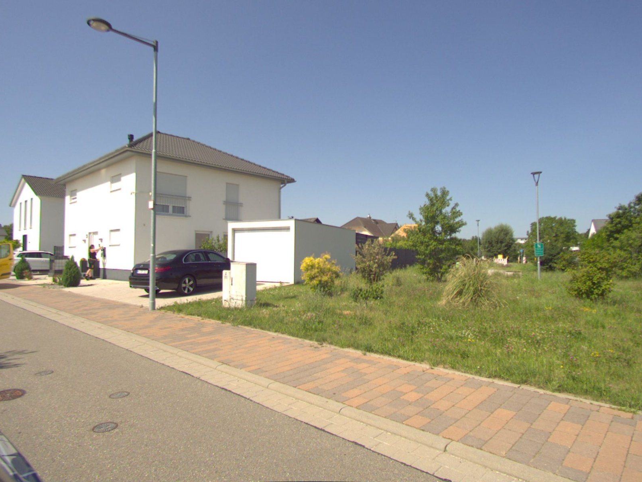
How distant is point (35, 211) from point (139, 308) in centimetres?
2622

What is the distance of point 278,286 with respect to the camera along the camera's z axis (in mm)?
15406

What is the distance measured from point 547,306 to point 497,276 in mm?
1428

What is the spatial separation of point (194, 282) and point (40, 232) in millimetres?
23171

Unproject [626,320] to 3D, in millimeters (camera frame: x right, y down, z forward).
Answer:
(5990, 1511, 7987)

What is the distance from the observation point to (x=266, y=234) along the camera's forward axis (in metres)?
16.5

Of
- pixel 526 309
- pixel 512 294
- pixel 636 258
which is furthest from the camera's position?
pixel 636 258

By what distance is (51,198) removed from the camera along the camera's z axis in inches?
1147

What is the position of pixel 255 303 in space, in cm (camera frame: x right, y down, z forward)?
(-142, 132, 869)

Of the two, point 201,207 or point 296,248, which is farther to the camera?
point 201,207

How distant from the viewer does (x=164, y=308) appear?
967 centimetres

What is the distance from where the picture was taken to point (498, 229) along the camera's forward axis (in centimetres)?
7986

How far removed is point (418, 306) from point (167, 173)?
47.3 feet

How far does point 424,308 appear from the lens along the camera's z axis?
29.7ft

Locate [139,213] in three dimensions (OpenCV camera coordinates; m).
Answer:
(-8.36, -1.23, 18.25)

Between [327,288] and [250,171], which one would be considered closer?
[327,288]

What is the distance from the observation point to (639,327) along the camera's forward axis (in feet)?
24.6

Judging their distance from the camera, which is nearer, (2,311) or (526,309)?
(526,309)

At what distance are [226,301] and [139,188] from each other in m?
9.98

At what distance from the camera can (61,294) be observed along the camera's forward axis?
47.0 ft

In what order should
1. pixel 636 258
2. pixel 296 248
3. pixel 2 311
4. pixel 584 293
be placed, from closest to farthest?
pixel 2 311
pixel 584 293
pixel 296 248
pixel 636 258

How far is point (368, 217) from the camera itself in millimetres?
70729

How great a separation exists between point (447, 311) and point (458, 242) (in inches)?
393
